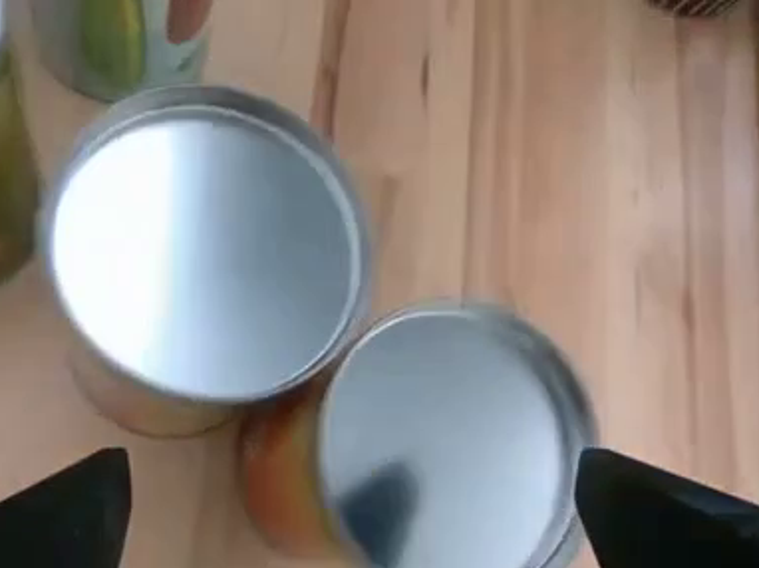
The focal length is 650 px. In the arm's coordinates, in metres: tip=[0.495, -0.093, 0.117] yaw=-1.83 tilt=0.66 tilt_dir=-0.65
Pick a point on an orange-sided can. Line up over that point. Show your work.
Orange-sided can: pixel (440, 475)
Where the gripper would land: (319, 481)
Gap right in the picture ≈ 0.028 m
Gap up in the picture ≈ 0.002 m
Picture right, in the arm's axes = (cos(yaw), sin(yaw)) = (cos(-1.83), sin(-1.83)) = (-0.256, -0.967)
Picture up, in the arm's axes = (-sin(yaw), cos(yaw)) = (0.967, -0.256)
Move = gap right × picture right + gap up × picture up = 0.028 × (-0.256, -0.967) + 0.002 × (0.967, -0.256) = (-0.005, -0.028) m
Goal = tip + move = (0.495, -0.093) + (-0.005, -0.028) = (0.490, -0.121) m
Distance to move = √((-0.005)² + (-0.028)²) = 0.028 m
Already lined up (within 0.02 m)? 0.028 ≥ 0.02, so no
